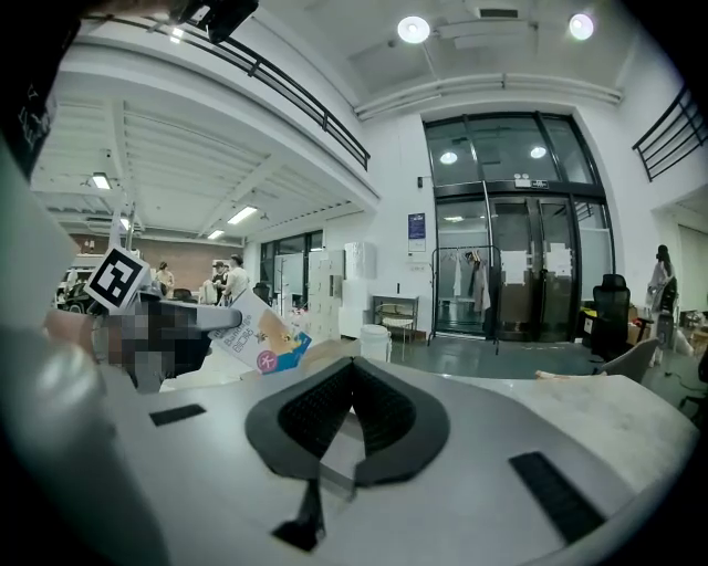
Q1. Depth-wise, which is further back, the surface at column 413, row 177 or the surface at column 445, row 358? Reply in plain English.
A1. The surface at column 413, row 177 sits farther back.

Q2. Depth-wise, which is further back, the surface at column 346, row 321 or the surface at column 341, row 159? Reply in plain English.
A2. The surface at column 346, row 321 sits farther back.

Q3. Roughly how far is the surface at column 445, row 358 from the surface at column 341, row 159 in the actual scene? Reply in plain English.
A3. About 2.92 m apart.

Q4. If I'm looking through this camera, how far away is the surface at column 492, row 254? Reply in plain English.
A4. Somewhere near 2.22 m.

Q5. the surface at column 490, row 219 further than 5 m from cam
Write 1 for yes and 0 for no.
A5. 0

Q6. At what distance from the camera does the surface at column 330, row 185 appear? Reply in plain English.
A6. Maybe 2.16 m.

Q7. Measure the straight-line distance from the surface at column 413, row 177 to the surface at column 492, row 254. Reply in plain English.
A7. Roughly 1.89 m in a straight line.

